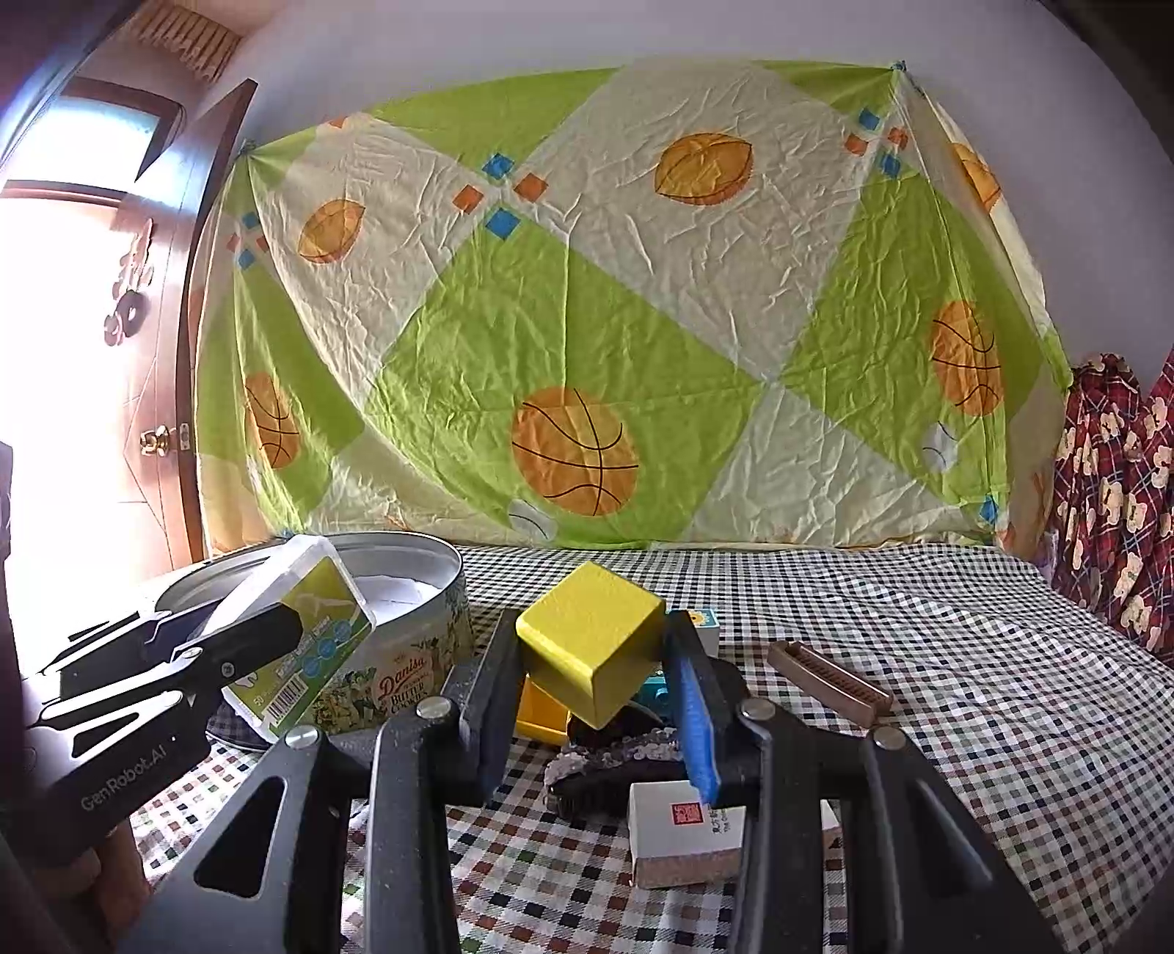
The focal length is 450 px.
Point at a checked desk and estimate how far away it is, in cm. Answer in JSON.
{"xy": [954, 698], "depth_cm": 20.1}
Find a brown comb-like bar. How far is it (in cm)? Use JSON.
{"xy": [830, 683], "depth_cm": 23.0}
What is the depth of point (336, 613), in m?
0.160
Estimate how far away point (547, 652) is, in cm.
9.6
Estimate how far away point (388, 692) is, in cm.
21.9
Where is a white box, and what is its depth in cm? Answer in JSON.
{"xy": [687, 845], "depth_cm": 12.3}
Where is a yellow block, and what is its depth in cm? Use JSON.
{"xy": [591, 650], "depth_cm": 9.4}
